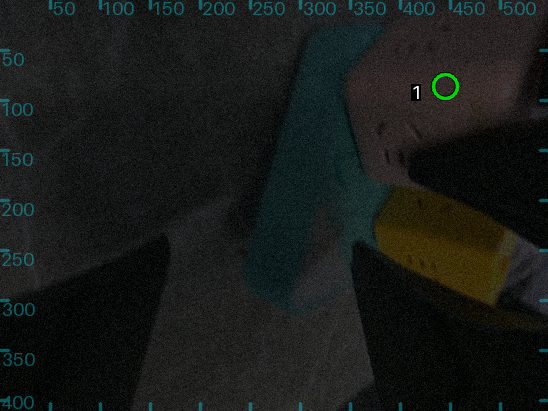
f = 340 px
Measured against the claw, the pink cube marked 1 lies right.
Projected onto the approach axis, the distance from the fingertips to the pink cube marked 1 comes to 16 mm.
